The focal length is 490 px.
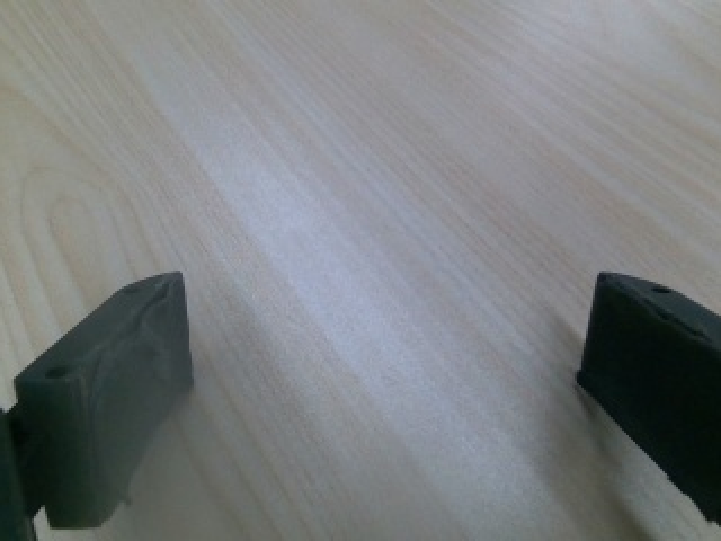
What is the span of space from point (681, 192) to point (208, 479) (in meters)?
0.131

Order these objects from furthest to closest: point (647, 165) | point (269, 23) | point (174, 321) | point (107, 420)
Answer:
point (269, 23), point (647, 165), point (174, 321), point (107, 420)

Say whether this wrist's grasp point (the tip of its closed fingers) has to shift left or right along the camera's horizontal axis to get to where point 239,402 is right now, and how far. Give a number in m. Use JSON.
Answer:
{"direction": "left", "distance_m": 0.029}

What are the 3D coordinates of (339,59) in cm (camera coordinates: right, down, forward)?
(-0.7, -6.4, 14.9)

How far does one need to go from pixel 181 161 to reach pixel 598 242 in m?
0.108

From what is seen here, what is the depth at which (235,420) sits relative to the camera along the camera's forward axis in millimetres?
97

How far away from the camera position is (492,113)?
14.0 centimetres

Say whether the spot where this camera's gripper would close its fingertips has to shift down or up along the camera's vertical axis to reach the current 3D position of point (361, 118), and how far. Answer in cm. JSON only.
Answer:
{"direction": "up", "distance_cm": 4.9}

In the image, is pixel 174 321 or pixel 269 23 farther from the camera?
pixel 269 23

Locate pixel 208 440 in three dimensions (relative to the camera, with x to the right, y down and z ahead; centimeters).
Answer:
(-3.0, 3.4, 9.5)

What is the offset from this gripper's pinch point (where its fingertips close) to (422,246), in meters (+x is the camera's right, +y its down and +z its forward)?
(0.010, -0.012, 0.005)

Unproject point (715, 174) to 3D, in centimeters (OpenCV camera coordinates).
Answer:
(9.3, -2.5, 13.1)

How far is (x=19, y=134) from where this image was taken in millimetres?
132

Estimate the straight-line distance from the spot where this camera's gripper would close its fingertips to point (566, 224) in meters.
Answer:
0.050

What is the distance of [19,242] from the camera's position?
0.379 ft

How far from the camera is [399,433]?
9.7 centimetres

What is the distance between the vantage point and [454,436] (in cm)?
9.7

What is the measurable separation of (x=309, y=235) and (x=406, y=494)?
0.061 metres

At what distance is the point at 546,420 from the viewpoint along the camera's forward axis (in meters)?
0.099

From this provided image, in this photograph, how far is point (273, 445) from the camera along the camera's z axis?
0.095 meters

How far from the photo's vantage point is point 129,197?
12.3 centimetres

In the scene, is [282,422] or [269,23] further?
[269,23]

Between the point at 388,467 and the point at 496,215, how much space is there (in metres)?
0.066

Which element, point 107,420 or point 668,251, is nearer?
point 107,420

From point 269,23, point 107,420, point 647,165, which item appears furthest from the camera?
point 269,23

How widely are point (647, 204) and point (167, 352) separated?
0.118 m

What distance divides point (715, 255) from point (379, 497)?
0.097 meters
